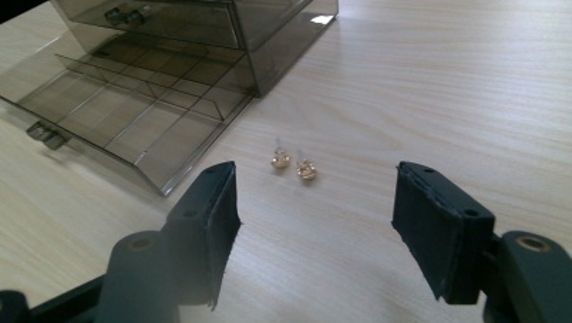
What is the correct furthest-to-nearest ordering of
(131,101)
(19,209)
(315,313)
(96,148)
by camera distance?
(131,101) > (19,209) > (96,148) > (315,313)

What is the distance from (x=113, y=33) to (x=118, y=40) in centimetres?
1.5

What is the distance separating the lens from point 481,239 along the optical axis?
67mm

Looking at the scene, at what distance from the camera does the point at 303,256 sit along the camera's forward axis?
14.4cm

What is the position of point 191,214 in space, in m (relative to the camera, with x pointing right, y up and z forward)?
(-0.022, -0.012, 0.071)

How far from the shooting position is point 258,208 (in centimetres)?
16.7

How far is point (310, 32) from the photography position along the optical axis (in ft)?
0.854

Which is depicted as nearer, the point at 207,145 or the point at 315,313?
the point at 315,313

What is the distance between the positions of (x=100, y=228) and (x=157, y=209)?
0.112 feet

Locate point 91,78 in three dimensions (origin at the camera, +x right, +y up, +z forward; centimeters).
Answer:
(-18.5, 7.9, 29.5)

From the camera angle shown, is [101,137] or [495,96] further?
[101,137]

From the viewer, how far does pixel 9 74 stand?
280 mm

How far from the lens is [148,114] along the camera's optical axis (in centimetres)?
24.0

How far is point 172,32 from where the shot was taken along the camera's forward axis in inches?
9.06

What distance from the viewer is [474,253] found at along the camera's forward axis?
0.225 ft

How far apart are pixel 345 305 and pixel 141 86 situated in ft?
0.789

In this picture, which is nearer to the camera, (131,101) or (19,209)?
(19,209)

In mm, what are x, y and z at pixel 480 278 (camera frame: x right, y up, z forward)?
(45, -27, 70)

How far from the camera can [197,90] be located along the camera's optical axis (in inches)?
9.78

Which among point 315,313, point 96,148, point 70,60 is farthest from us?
point 70,60

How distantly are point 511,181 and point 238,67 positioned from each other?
0.565 feet

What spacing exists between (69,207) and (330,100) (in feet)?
0.599

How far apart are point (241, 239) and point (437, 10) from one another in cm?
25.3
